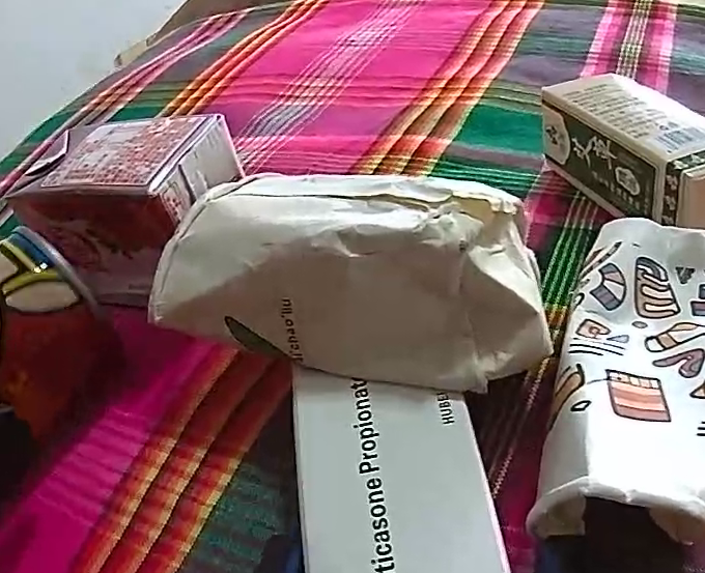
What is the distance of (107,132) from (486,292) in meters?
0.134

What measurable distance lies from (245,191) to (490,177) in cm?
9.3

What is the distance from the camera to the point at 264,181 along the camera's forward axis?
0.159 m

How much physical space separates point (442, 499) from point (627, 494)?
33mm

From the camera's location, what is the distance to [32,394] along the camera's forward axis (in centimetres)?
15.0

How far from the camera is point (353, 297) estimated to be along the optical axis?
0.128 m

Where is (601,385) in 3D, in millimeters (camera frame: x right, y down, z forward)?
(46, 18, 111)

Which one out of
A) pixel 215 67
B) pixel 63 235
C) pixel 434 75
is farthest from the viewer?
pixel 215 67

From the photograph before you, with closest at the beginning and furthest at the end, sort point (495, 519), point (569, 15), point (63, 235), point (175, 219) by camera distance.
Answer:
point (495, 519)
point (175, 219)
point (63, 235)
point (569, 15)

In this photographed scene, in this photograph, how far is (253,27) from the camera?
393mm

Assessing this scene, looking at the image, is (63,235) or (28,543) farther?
(63,235)

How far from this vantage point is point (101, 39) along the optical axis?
1.226 meters

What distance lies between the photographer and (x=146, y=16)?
131.0cm

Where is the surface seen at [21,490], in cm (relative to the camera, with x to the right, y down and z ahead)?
(-9.6, 5.3, 15.8)

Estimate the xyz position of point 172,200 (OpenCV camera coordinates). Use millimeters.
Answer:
(-47, -24, 164)

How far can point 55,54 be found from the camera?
1.144m

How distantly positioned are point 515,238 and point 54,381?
0.120 meters

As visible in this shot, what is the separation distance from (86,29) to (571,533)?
1.379 m

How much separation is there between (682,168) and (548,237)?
4.9 centimetres

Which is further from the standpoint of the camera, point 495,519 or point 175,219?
point 175,219

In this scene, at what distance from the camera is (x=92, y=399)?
0.581 feet

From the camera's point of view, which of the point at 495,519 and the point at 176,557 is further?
the point at 176,557

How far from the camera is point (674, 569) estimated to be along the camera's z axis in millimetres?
104
